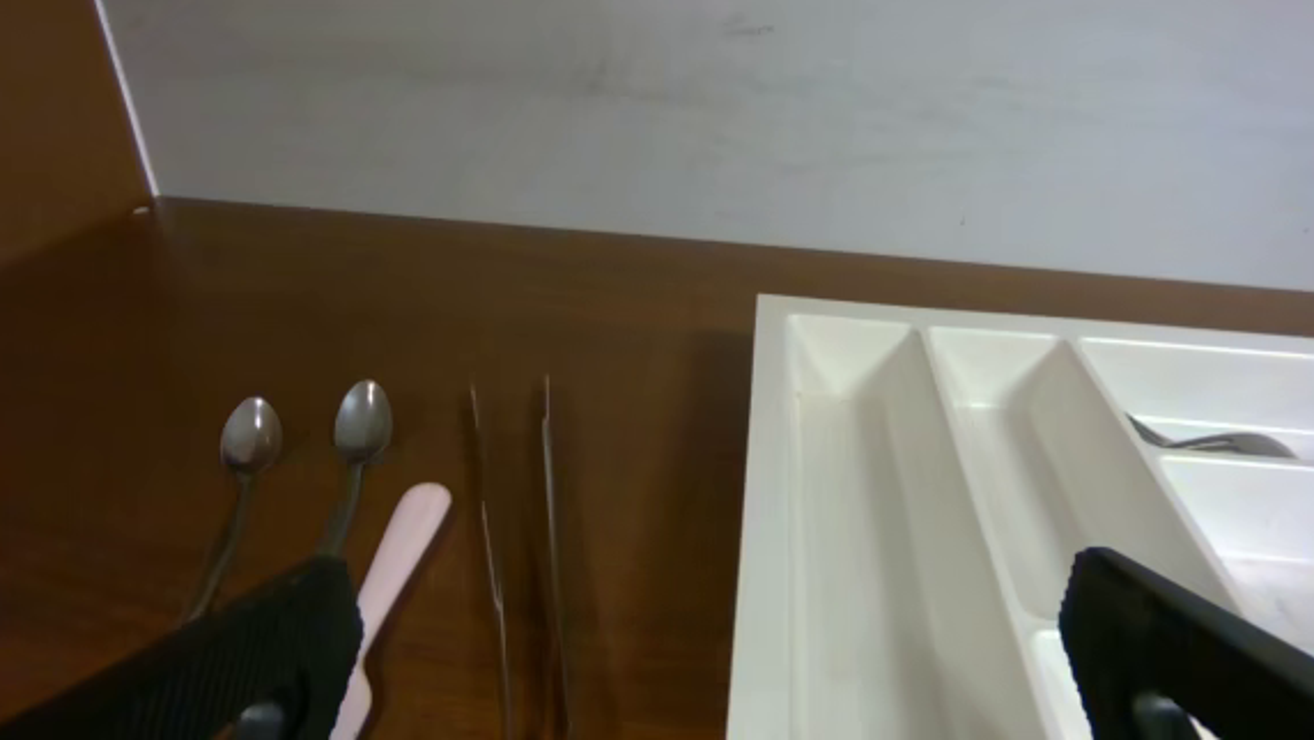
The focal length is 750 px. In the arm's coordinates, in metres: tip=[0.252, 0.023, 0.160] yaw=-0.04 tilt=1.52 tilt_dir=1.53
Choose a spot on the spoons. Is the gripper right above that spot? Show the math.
Spoons: at (251, 435)
Where the gripper would land: below the image
Gap right in the image ≈ -0.219 m
Gap up in the image ≈ 0.220 m
Image right, in the arm's axes = (cos(yaw), sin(yaw)) = (cos(-0.04), sin(-0.04)) = (0.999, -0.040)
Image up, in the arm's axes = (-sin(yaw), cos(yaw)) = (0.040, 0.999)
Move = gap right × image right + gap up × image up = -0.219 × (0.999, -0.040) + 0.220 × (0.040, 0.999) = (-0.210, 0.229) m
New position = tip + move = (0.252, 0.023) + (-0.210, 0.229) = (0.042, 0.252) m
Distance to move = √((-0.210)² + 0.229²) = 0.311 m
Lined up (within 0.02 m)? 0.311 ≥ 0.02, so no
